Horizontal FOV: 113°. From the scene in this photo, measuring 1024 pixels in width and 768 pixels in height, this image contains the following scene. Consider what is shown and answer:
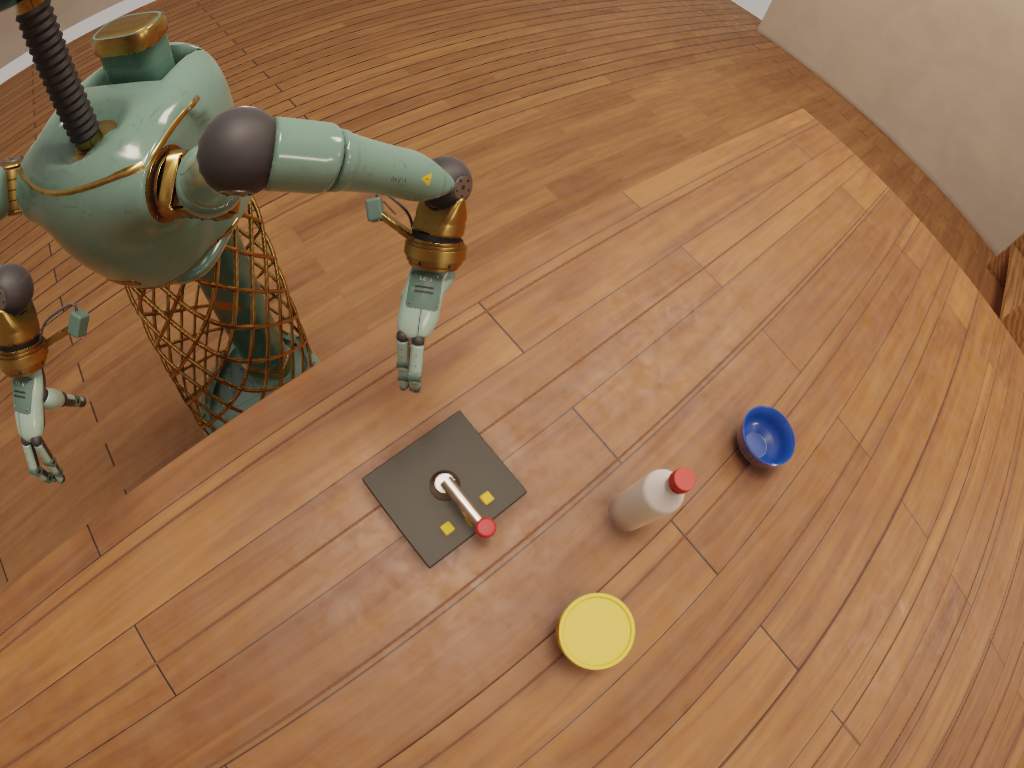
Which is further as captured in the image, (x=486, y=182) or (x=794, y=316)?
(x=486, y=182)

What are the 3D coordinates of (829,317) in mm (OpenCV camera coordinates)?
(721, -151, 1027)

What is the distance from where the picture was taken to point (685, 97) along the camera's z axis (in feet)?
8.504

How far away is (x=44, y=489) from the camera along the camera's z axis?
1.195 metres

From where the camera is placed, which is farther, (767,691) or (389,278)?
(389,278)

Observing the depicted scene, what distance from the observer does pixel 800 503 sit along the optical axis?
819 millimetres

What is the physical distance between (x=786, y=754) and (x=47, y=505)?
204.2cm

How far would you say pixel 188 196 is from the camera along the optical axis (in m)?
0.435

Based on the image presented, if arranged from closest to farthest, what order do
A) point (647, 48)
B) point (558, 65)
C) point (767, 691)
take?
point (767, 691), point (558, 65), point (647, 48)

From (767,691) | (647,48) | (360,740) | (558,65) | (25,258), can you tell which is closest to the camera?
(360,740)

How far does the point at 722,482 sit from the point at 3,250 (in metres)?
2.850

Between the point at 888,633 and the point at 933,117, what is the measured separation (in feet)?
13.363

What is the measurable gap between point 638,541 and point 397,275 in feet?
4.266

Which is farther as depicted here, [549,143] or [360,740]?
[549,143]

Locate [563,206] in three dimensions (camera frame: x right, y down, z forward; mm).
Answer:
(207, -712, 2004)

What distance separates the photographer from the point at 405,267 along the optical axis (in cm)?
175.6

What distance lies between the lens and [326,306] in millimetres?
1642

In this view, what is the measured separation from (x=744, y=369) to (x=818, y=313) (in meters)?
0.301

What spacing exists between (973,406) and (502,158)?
6.409ft

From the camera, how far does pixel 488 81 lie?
232.7 centimetres

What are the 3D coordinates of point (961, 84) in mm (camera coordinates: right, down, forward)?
(3306, -2203, 2352)

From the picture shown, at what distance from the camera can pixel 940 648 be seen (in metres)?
0.728

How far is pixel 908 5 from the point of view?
2.306 meters
